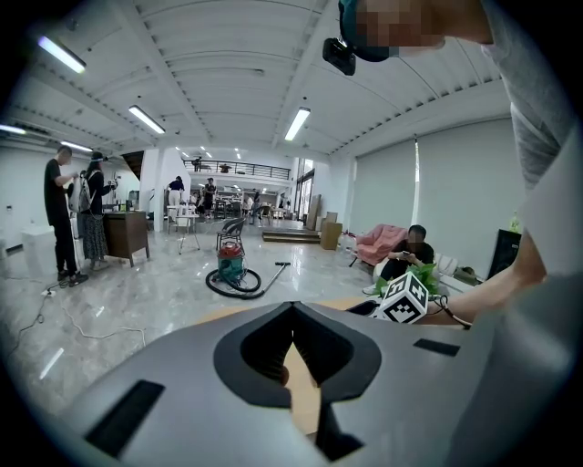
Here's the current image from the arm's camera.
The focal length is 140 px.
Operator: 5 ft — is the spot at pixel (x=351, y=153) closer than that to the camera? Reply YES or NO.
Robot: NO
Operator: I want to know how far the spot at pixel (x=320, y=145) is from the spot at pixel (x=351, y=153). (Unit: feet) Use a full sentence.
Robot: Taking depth into account, the spot at pixel (x=320, y=145) and the spot at pixel (x=351, y=153) are 3.1 ft apart.
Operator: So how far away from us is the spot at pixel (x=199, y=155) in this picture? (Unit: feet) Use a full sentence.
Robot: The camera sees the spot at pixel (x=199, y=155) at a depth of 14.0 ft.
